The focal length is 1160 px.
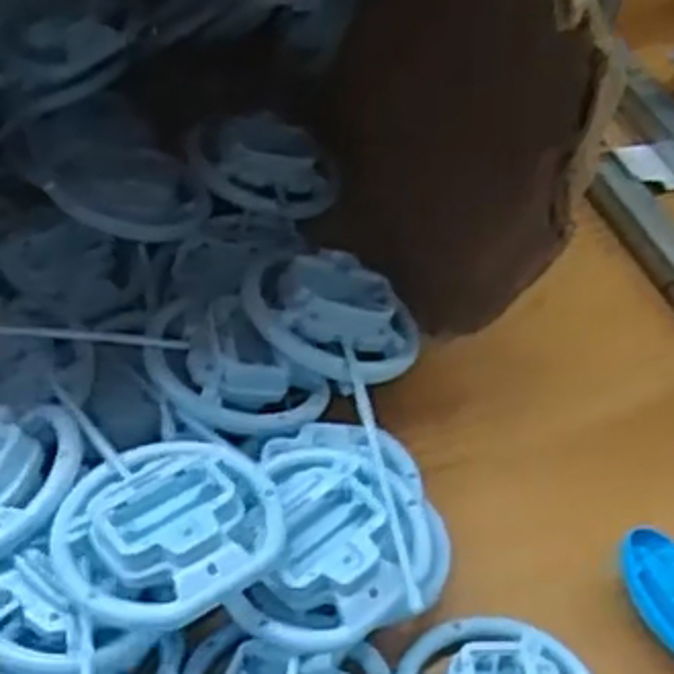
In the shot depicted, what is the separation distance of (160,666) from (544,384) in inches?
11.46

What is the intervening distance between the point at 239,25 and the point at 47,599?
446 mm

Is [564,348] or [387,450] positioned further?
[564,348]

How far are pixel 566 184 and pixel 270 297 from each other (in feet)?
0.54

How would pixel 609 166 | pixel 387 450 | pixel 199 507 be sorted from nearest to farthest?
1. pixel 199 507
2. pixel 387 450
3. pixel 609 166

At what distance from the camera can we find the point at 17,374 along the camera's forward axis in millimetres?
616

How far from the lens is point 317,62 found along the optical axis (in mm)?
842

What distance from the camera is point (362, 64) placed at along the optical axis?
81.1cm

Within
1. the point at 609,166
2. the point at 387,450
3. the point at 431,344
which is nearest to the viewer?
the point at 387,450

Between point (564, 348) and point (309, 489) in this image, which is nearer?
point (309, 489)

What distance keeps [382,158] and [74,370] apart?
268 mm

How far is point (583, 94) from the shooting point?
57.3 cm

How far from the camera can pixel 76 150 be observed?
718mm

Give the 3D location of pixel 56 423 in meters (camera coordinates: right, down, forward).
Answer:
(-0.138, 0.042, 0.562)

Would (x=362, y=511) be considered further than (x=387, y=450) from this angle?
No

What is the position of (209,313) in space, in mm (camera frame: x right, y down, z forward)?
(-69, -13, 628)

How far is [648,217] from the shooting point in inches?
29.23

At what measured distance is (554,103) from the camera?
60.1cm

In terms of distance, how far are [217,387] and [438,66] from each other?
0.26 metres

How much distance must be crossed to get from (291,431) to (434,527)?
9.0cm

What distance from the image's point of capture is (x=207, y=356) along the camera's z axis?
0.60 metres

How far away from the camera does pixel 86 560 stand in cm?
51.5

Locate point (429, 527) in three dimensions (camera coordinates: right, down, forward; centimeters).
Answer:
(4.4, 9.1, 55.0)
